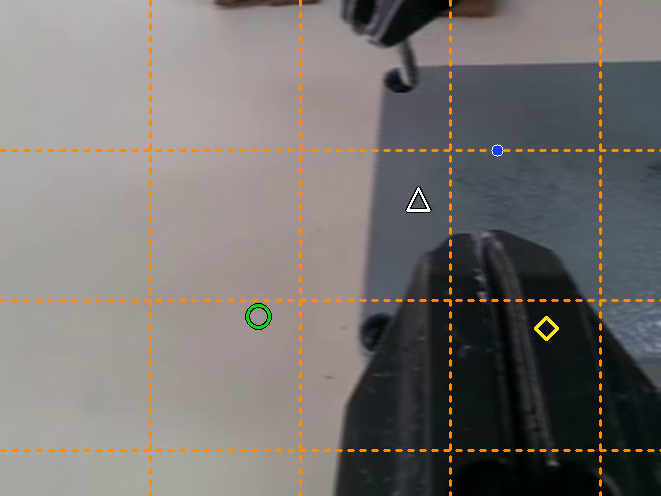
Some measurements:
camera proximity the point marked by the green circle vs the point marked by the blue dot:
point marked by the blue dot
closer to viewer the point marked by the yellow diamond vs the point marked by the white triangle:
point marked by the yellow diamond
